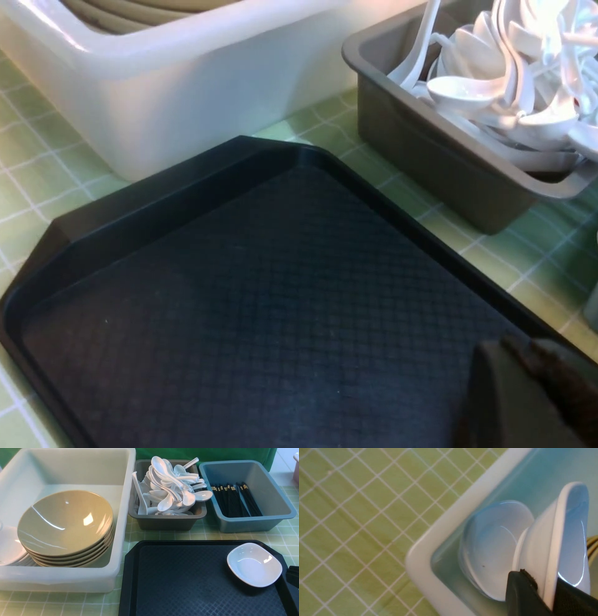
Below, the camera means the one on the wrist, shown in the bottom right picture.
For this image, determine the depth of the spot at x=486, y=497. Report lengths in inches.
9.0 in
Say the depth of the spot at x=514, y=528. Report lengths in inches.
12.3 in
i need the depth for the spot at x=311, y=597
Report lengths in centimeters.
30.6 cm
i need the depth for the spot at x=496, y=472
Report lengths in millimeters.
235 mm
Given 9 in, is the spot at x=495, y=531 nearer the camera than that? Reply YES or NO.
NO
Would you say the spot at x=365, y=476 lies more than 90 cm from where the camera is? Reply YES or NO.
NO
